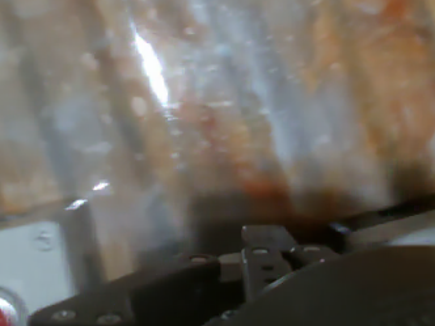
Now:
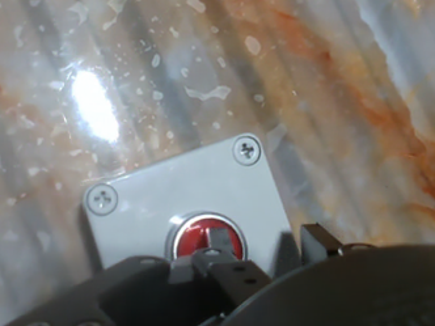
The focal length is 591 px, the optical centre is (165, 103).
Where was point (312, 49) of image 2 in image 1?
[197, 114]
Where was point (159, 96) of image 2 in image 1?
[44, 145]
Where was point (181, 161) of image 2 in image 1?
out of view
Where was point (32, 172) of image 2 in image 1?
out of view
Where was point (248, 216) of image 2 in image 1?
[32, 298]
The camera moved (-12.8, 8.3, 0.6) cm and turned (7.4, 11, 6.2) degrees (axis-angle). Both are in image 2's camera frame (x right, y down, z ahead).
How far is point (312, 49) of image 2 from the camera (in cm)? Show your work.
Match in image 1: (197, 114)
Lens distortion: small
With the camera's turn undone = (197, 114) rotated by (-7.4, -11, -6.2) degrees = (88, 194)
Parallax in x = 88 - 312 = -224 px
Pixels from centre = 88 - 165 = -77 px
Depth = (focal length * move right - pixels from centre * move ahead) / parallax = (591 * (-12.8) - (-77) * 0.6) / (-224) = (-7564.8 - (-46.2)) / (-224) = -7518.6 / (-224) = 33.6 cm
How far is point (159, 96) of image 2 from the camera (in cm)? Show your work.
Match in image 1: (44, 145)
Lens distortion: small
With the camera's turn undone = (44, 145) rotated by (-7.4, -11, -6.2) degrees = (-74, 248)
Parallax in x = -74 - 159 = -233 px
Pixels from centre = -74 - 165 = -239 px
Depth = (focal length * move right - pixels from centre * move ahead) / parallax = (591 * (-12.8) - (-239) * 0.6) / (-233) = (-7564.8 - (-143.4)) / (-233) = -7421.4 / (-233) = 31.9 cm
